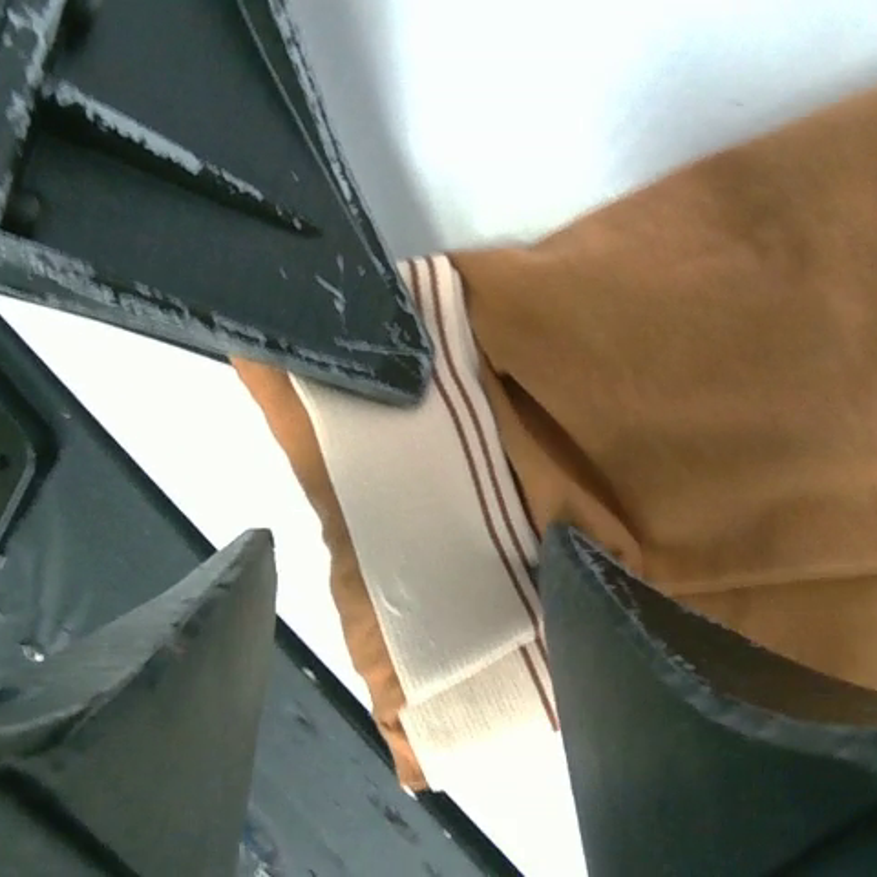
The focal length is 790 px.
Input: The brown cloth at (837,382), left of the hand or right of it? Use a full sentence.
Output: Compared with the jaws, the brown cloth at (837,382) is off to the right.
Input: What's the approach-axis offset to the brown cloth at (837,382) from the fingertips? Answer in centimeters. Use a full sentence.
Output: The approach-axis offset between the TCP and the brown cloth at (837,382) is 0.7 centimeters.
